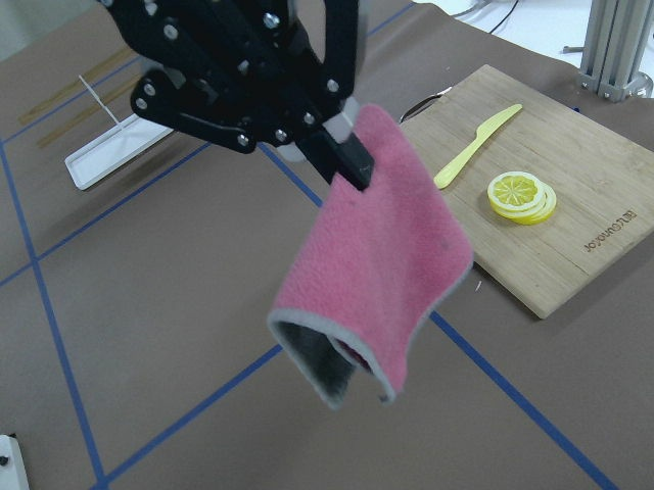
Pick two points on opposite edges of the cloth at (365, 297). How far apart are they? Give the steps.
Actual span ≈ 13.9 cm
Opposite edges: (321, 397), (424, 168)
Span in pixels = √((424 - 321)² + (397 - 168)²) = 251 px
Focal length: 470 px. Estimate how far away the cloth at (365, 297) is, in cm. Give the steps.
Depth = focal length × actual span / span in pixels = 470 × 13.9 / 251 = 26.0 cm
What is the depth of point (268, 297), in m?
0.591
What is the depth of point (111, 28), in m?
1.157
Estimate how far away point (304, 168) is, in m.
0.701
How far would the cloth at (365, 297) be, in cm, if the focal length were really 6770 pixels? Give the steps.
Depth = focal length × actual span / span in pixels = 6770 × 13.9 / 251 = 374.9 cm
